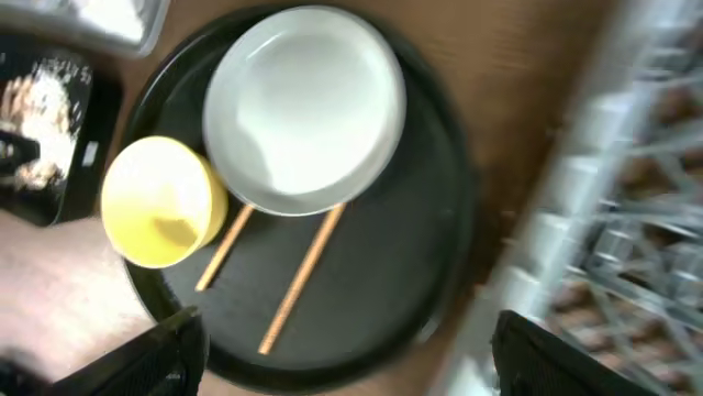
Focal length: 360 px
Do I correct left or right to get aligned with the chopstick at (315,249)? Left
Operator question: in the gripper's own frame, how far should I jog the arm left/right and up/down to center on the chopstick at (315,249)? Left: 3.2 centimeters, then down: 11.2 centimeters
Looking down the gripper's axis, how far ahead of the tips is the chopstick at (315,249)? 21.3 centimeters
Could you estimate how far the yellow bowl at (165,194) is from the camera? 37.3 centimeters
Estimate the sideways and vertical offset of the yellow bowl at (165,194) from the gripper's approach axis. Left: 19.4 centimeters, then down: 8.1 centimeters
